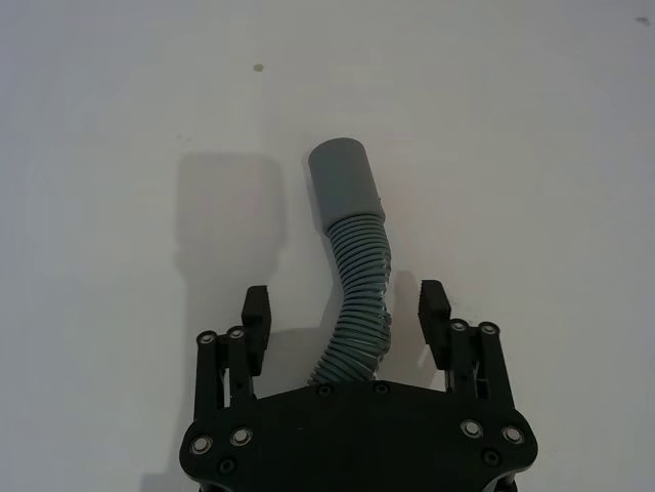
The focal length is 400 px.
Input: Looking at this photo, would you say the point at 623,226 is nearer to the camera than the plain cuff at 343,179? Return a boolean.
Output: False
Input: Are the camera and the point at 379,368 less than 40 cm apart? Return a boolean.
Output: True
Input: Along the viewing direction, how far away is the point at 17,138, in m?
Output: The camera is 0.215 m from the point at 17,138.
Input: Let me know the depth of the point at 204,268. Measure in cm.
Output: It's roughly 19.1 cm from the lens.
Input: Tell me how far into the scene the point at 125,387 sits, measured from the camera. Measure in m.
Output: About 0.165 m from the camera.
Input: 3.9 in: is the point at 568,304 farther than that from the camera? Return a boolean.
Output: True
